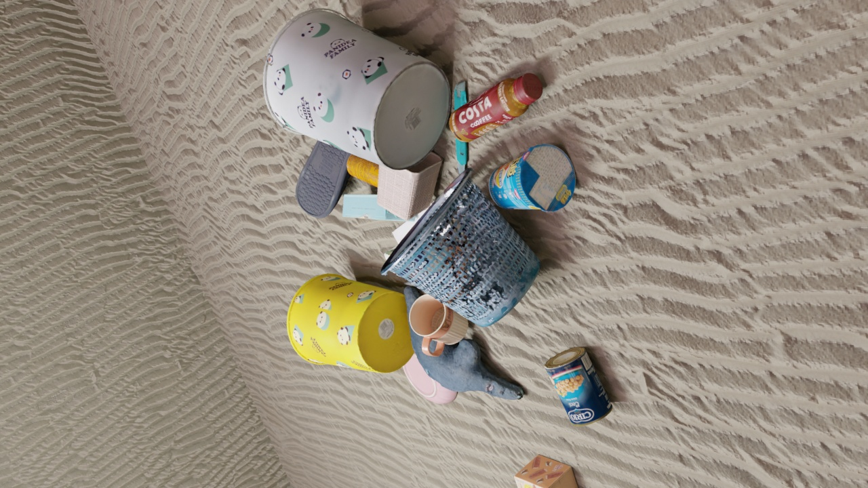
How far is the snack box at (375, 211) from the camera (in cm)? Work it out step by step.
Opposite edges: (342, 216), (403, 220)
Actual size ≈ 12.8 cm
Size in the image = sqrt((403 - 342)^2 + (220 - 216)^2) = 61 px
Focal length ≈ 620 px
Distance from the camera = focal length * actual size / size in the image = 620 * 12.8 / 61 = 130.1 cm
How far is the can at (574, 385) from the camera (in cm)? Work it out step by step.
Opposite edges: (562, 351), (595, 421)
Actual size ≈ 13.0 cm
Size in the image = sqrt((595 - 562)^2 + (421 - 351)^2) = 77 px
Distance from the camera = focal length * actual size / size in the image = 620 * 13.0 / 77 = 104.7 cm
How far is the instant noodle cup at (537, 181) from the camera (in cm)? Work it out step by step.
Opposite edges: (489, 179), (575, 179)
Actual size ≈ 13.0 cm
Size in the image = 575 - 489 = 86 px
Distance from the camera = focal length * actual size / size in the image = 620 * 13.0 / 86 = 93.7 cm
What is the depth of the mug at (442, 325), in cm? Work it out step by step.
Opposite edges: (420, 296), (454, 344)
Actual size ≈ 11.8 cm
Size in the image = sqrt((454 - 420)^2 + (344 - 296)^2) = 59 px
Distance from the camera = focal length * actual size / size in the image = 620 * 11.8 / 59 = 124.0 cm
